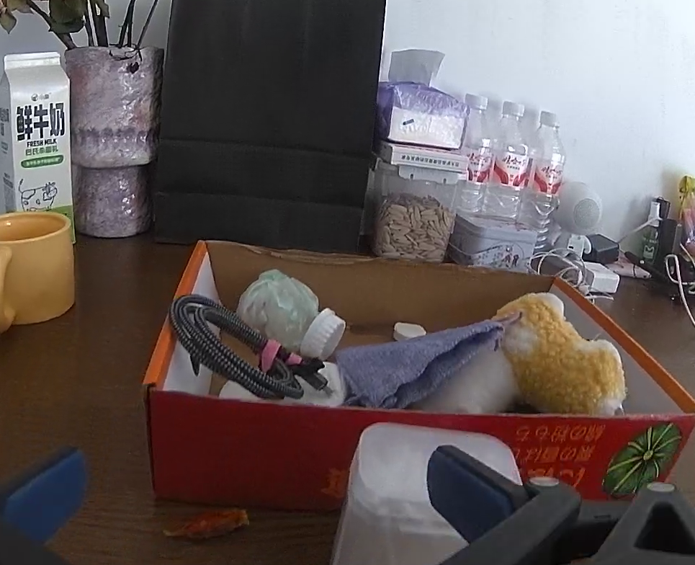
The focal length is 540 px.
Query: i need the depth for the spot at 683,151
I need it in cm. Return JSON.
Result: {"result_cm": 83.4}
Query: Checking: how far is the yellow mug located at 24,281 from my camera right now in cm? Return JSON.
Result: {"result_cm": 37.9}
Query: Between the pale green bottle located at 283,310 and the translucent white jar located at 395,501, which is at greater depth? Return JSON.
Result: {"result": "pale green bottle"}
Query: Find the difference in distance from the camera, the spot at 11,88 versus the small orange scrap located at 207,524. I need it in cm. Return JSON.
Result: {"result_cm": 24.2}
